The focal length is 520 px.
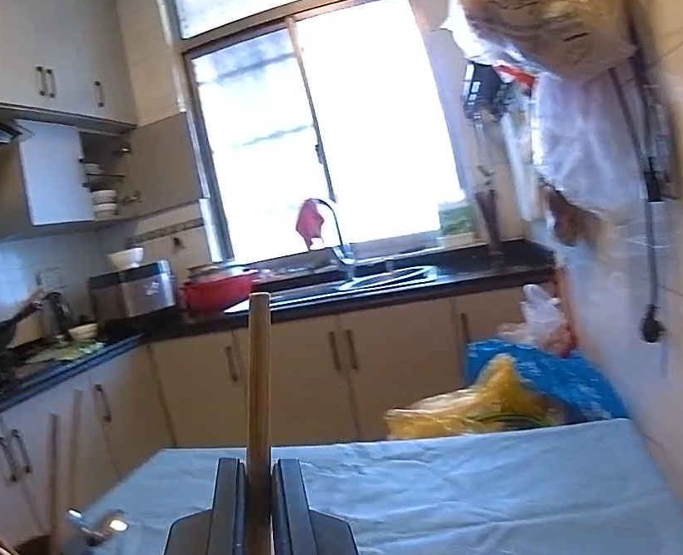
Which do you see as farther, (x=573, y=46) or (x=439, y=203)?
(x=439, y=203)

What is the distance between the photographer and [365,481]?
22.76 inches

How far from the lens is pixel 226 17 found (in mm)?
2284

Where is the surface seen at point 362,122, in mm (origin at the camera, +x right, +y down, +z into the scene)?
(109, -680, 2184)

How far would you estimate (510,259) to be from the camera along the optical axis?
5.606ft

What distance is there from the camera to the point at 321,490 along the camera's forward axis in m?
0.569

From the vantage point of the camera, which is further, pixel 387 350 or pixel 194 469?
pixel 387 350

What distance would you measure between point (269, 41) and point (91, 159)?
1.018 metres

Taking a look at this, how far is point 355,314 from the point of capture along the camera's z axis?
63.82 inches

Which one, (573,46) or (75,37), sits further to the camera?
(75,37)

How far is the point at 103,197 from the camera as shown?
2165mm

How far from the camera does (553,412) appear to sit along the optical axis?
950 millimetres

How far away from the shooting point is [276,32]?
222.4 cm

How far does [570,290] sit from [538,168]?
0.660 metres

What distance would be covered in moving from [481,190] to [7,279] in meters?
1.918

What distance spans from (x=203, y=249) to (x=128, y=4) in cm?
135.8

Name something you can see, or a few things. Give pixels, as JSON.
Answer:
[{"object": "light wooden chopstick", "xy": [257, 381]}]

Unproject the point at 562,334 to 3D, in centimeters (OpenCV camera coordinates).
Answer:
(59.5, 13.4, 127.6)
